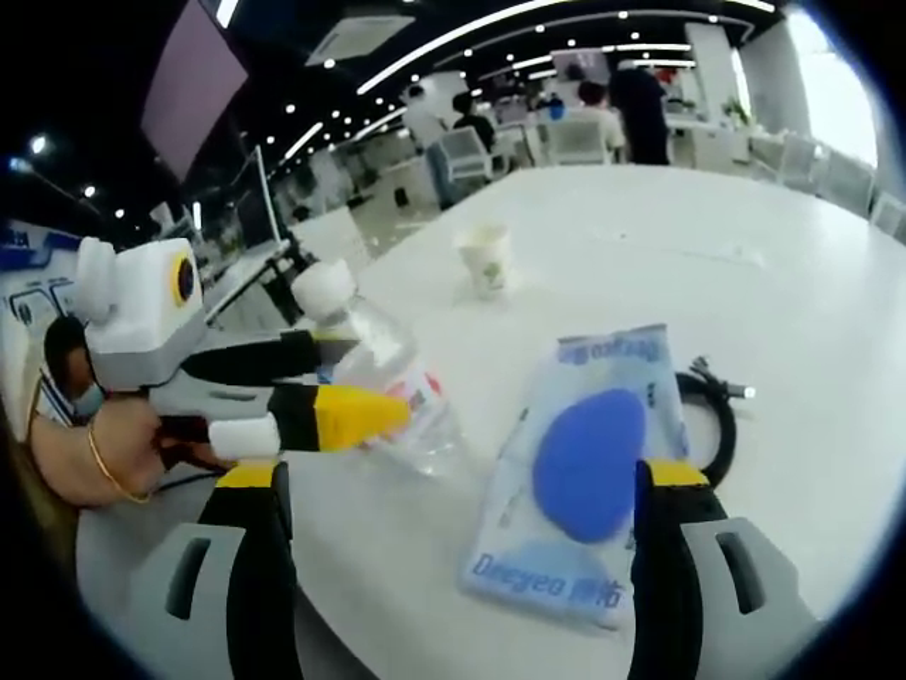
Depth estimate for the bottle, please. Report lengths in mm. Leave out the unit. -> 146
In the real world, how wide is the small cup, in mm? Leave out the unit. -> 56
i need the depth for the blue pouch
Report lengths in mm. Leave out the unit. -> 139
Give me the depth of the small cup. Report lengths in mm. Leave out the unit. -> 339
